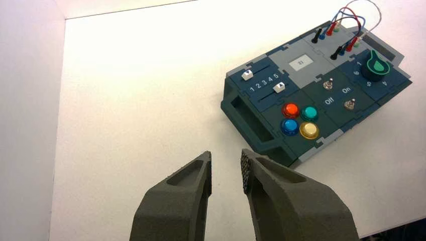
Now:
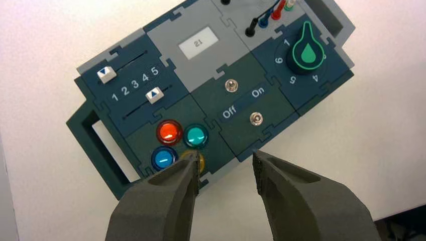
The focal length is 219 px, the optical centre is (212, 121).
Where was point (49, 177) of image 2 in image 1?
[80, 190]
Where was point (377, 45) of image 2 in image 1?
hidden
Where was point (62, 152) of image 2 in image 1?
[93, 169]
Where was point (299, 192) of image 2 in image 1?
on the gripper
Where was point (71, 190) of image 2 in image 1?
[95, 200]
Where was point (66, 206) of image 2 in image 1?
[89, 215]
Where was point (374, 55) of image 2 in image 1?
hidden
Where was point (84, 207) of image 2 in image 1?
[104, 215]
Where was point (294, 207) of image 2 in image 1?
on the gripper
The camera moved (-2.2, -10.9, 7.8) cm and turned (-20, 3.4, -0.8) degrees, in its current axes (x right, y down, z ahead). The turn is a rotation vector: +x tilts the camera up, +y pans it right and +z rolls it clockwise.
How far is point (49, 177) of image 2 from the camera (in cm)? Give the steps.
Same point in image 1: (80, 190)
Lens distortion: small
Without the rotation = (80, 190) rotated by (20, -3.4, 0.8) degrees = (68, 111)
Shift in y = 111 − 177 = -66 px
Pixels from centre = 111 − 121 = -10 px
Depth = (focal length × move down − pixels from centre × move ahead) / shift = (219 × (-10.9) − (-10) × 7.8) / (-66) = (-2387.1 − (-78)) / (-66) = -2309.1 / (-66) = 35.0 cm
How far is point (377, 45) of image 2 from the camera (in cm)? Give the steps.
Same point in image 1: hidden, so can't triangulate
Depth by eye ≈ 40.3 cm
